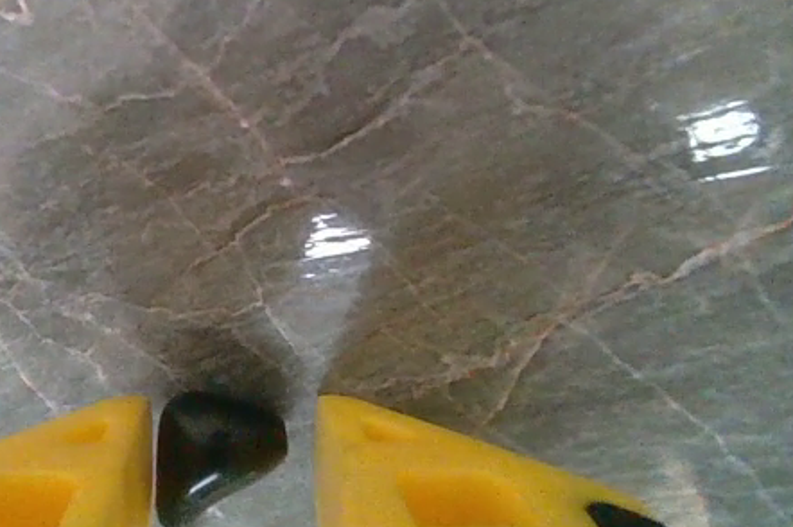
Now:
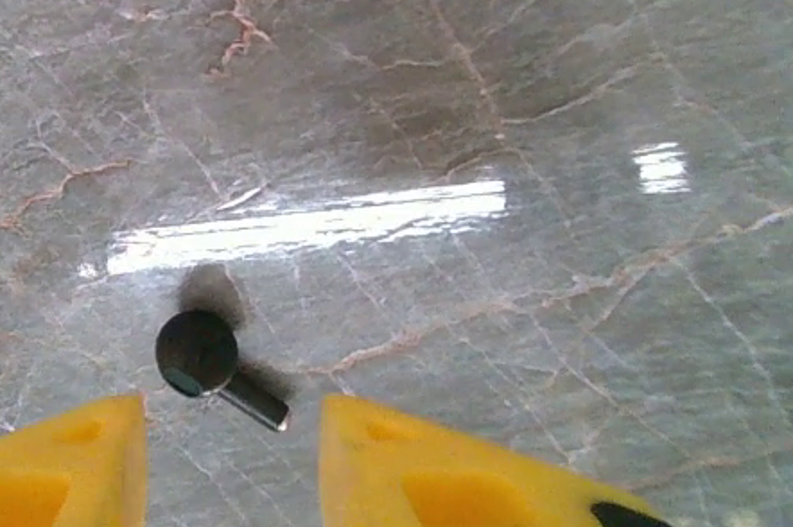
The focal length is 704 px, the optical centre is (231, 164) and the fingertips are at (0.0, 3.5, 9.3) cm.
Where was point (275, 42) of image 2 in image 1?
out of view
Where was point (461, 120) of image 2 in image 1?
[229, 166]
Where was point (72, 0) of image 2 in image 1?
out of view
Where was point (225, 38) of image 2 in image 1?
out of view
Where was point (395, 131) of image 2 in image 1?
[151, 189]
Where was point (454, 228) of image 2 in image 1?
[268, 306]
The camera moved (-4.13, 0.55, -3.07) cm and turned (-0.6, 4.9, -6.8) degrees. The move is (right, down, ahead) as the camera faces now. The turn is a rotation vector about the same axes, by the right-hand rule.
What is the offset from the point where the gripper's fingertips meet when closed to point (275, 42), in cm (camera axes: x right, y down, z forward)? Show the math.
Match in image 1: out of view, so can't triangulate
Estimated depth ≈ 10.6 cm
Right of the camera = (x - centre x) · depth / focal length = (275 - 231) · 10.6 / 704 = 0.7 cm
Down from the camera = (y - centre y) · depth / focal length = (42 - 164) · 10.6 / 704 = -1.8 cm
Offset = (right, down, depth) - fingertips = (0.7, -1.8, 10.6) - (0.0, 3.5, 9.3) = (0.7, -5.3, 1.3) cm
Would the fingertips close on that exact spot? no
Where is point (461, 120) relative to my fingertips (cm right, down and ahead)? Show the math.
Match in image 1: (229, 166)
Lens distortion: small
Corrected for the turn = (229, 166) rotated by (0.6, -4.9, 6.8) degrees = (169, 155)
Parallax in x = 169 - 461 = -292 px
Pixels from centre = 169 - 231 = -62 px
Depth = (focal length · move right - pixels from centre · move ahead) / parallax = (704 · (-4.13) - (-62) · (-3.07)) / (-292) = (-2907.52 - 190.34) / (-292) = -3097.86 / (-292) = 10.6 cm
Right of the camera = (x - centre x) · depth / focal length = (461 - 231) · 10.6 / 704 = 3.5 cm
Down from the camera = (y - centre y) · depth / focal length = (120 - 164) · 10.6 / 704 = -0.7 cm
Offset = (right, down, depth) - fingertips = (3.5, -0.7, 10.6) - (0.0, 3.5, 9.3) = (3.5, -4.2, 1.3) cm
Would the fingertips close on that exact spot? no
